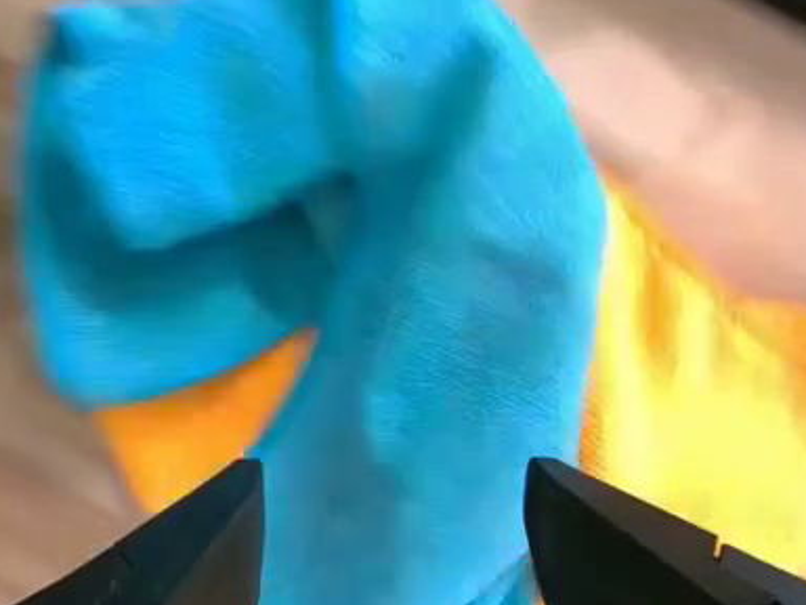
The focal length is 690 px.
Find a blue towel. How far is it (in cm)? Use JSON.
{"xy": [307, 158], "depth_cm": 17.9}
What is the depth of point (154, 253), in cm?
19.7
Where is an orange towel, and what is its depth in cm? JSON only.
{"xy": [792, 421], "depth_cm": 19.7}
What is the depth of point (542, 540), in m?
0.100
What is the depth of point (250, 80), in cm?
17.7
